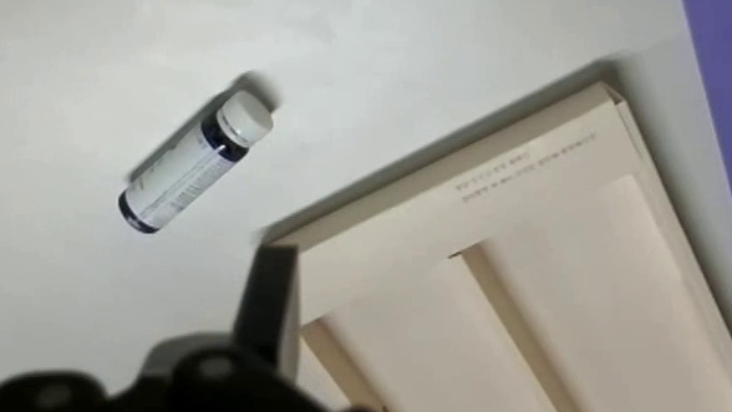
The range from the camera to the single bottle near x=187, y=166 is 39.7 centimeters.
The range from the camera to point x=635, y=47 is 38.7 centimeters.
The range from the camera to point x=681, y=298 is 45.1 centimeters.
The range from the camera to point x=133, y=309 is 45.8 centimeters.
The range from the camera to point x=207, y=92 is 39.9 centimeters.
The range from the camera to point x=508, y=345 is 45.4 centimeters.
